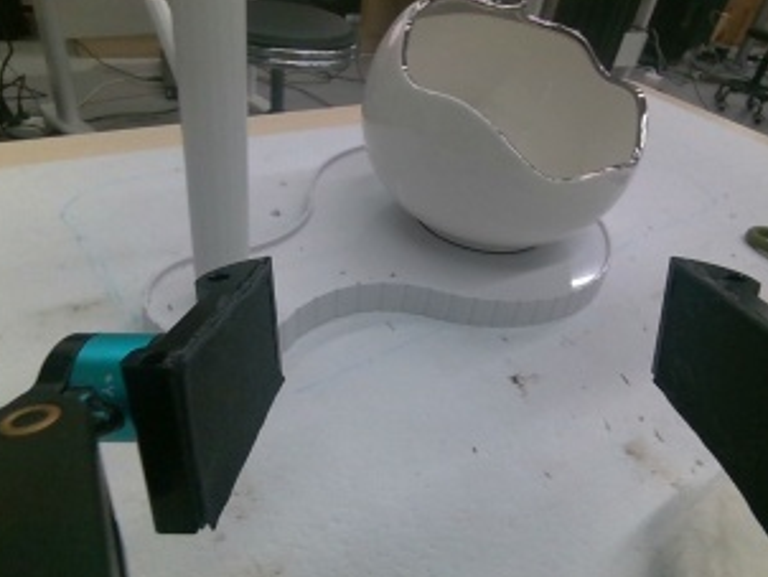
What does the white egg-shaped ceramic bowl seen at 514,169 measure across?
A) 12.6cm B) 18.3cm
Answer: A
What is the distance between the camera and the white egg-shaped ceramic bowl seen at 514,169?
A) 22.0cm B) 11.1cm
Answer: A
